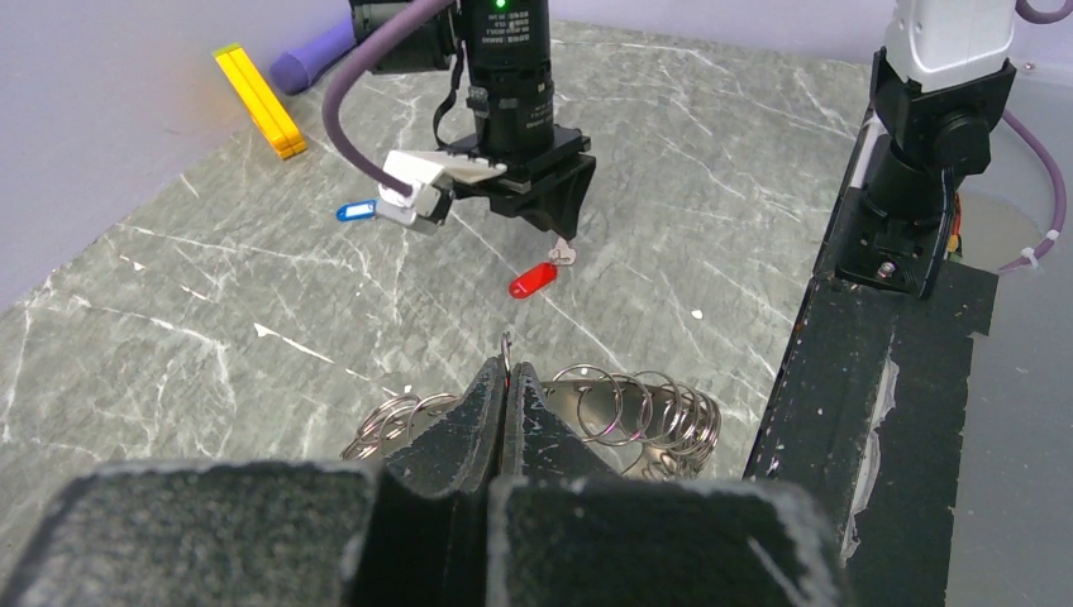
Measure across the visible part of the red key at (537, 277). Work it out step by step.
True size ≈ 4.8 cm
Edge pixels: (512, 294), (555, 266)
Size in the image = √((555 - 512)² + (294 - 266)²) = 51 px
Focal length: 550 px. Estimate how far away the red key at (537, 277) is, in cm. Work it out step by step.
Distance = focal length × true size / size in the image = 550 × 4.8 / 51 = 51.8 cm
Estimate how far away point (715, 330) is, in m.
0.441
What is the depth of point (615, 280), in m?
0.485
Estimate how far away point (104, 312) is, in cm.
53.6
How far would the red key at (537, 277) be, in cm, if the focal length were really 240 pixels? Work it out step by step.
Distance = focal length × true size / size in the image = 240 × 4.8 / 51 = 22.6 cm
